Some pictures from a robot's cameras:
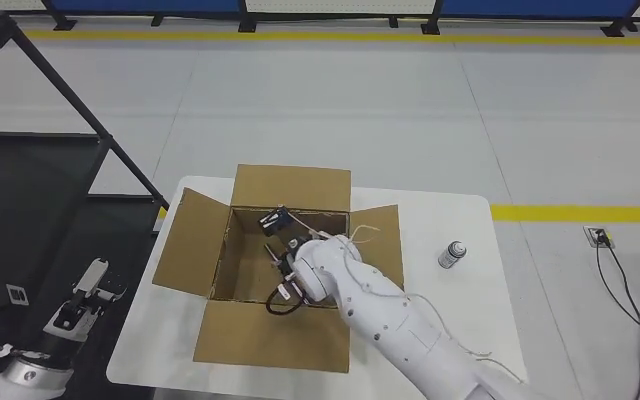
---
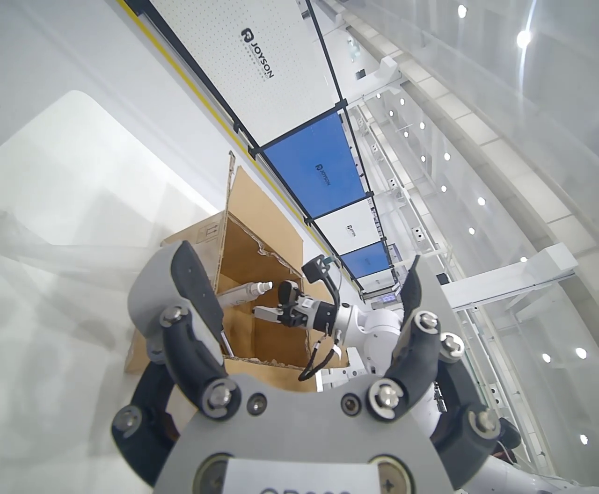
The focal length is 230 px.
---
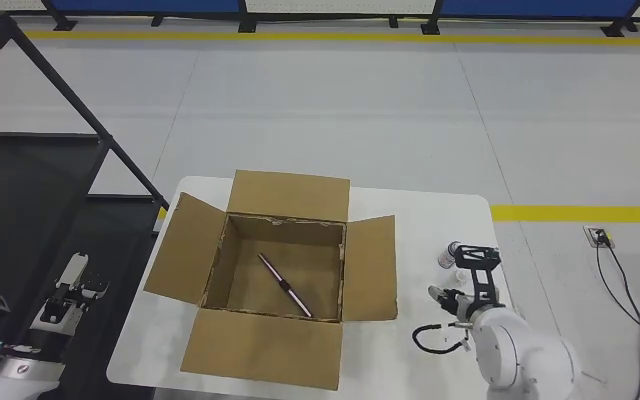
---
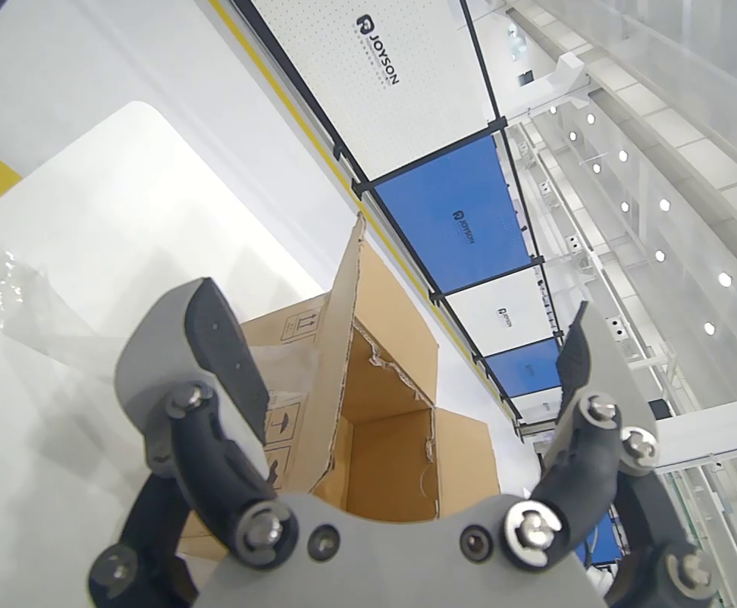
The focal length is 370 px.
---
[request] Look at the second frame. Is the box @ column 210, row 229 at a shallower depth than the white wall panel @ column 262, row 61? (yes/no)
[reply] yes
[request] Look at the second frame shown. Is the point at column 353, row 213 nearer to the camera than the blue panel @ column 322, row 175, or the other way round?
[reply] blue panel @ column 322, row 175
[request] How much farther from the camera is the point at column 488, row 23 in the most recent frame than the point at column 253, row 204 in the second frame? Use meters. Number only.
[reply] 6.21
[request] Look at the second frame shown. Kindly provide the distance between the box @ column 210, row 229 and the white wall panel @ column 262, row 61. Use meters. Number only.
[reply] 2.26
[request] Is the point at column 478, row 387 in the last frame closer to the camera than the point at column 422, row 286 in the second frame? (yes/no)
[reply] no
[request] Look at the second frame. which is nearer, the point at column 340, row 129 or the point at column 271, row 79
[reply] point at column 271, row 79
